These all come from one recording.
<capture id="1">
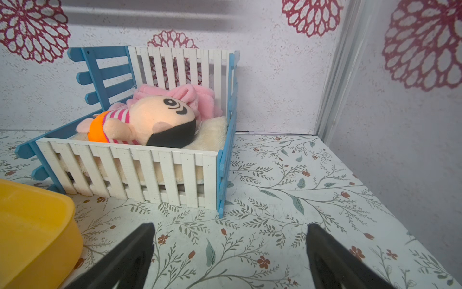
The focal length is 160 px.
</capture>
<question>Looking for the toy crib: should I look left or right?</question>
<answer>left</answer>
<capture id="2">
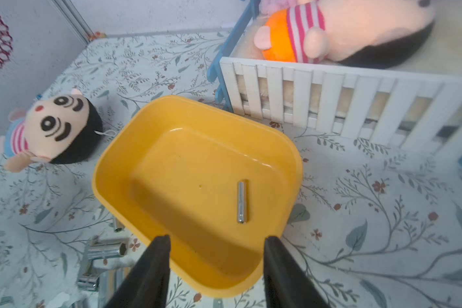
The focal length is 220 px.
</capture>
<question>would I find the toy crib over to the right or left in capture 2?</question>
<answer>right</answer>
